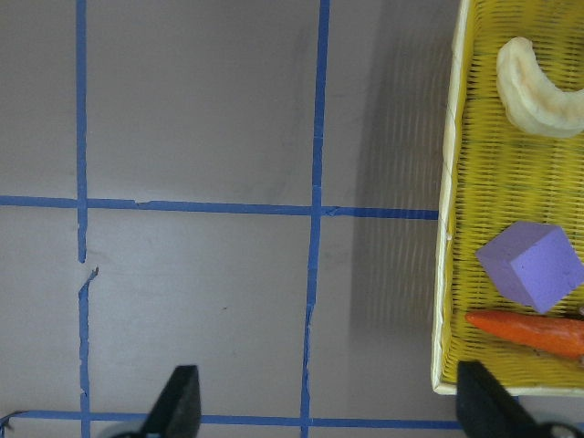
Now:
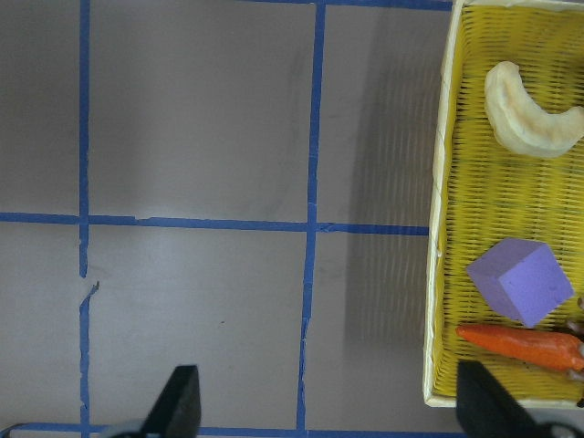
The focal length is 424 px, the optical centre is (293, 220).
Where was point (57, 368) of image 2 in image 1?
[56, 355]
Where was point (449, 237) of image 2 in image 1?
[458, 221]
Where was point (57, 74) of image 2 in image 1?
[54, 52]
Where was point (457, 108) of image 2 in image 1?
[467, 86]
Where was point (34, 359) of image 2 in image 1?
[33, 346]
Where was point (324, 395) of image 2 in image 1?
[329, 383]
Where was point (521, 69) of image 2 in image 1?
[535, 46]
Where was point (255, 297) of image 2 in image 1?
[259, 282]
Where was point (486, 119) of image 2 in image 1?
[498, 98]
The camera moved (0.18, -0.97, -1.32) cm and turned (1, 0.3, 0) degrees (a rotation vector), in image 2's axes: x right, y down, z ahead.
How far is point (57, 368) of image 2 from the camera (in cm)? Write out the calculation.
Match in image 1: (56, 355)
Lens distortion: small
Corrected for the turn = (56, 355) rotated by (-1, -0.3, 0) degrees = (52, 364)
Shift in x = 52 - 57 = -5 px, too small to triangulate
Estimated depth ~ 47.3 cm
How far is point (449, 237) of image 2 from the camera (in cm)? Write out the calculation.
Match in image 1: (458, 221)
Lens distortion: small
Corrected for the turn = (458, 221) rotated by (-1, -0.3, 0) degrees = (455, 228)
Shift in y = 228 - 237 = -9 px, too small to triangulate
Estimated depth ~ 45.7 cm
